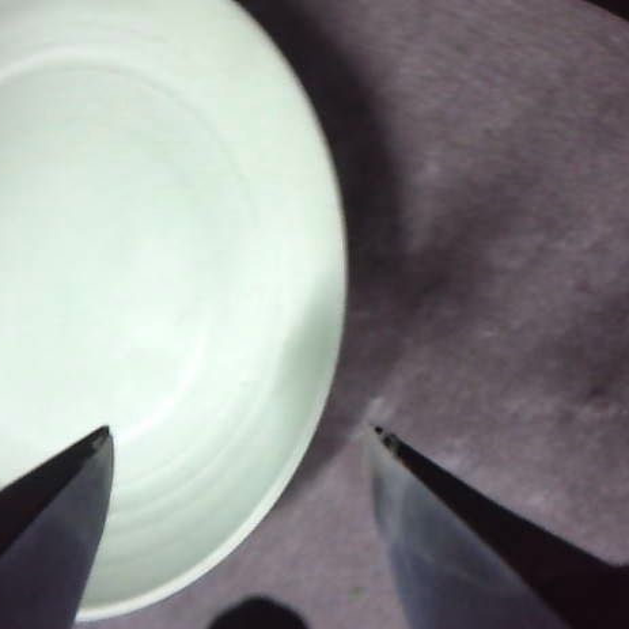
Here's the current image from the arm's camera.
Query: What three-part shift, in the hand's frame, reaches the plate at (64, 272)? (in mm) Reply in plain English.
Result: Head 61 millimeters to the left, 15 millimeters up and 82 millimeters forward.
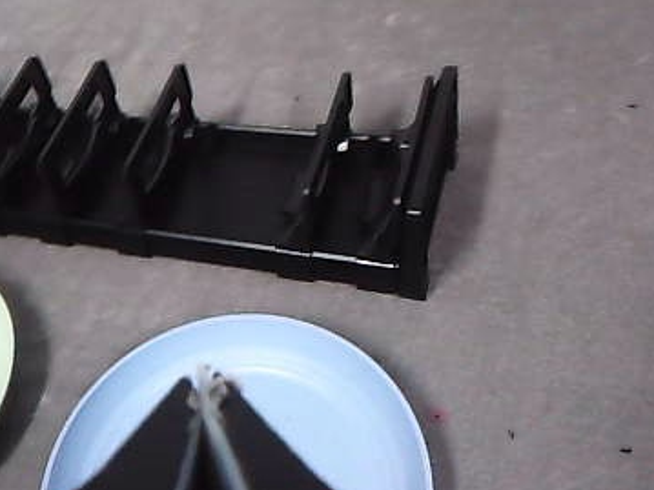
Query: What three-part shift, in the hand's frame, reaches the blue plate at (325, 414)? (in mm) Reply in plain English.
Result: Head 63 millimeters to the right, 181 millimeters down and 269 millimeters forward.
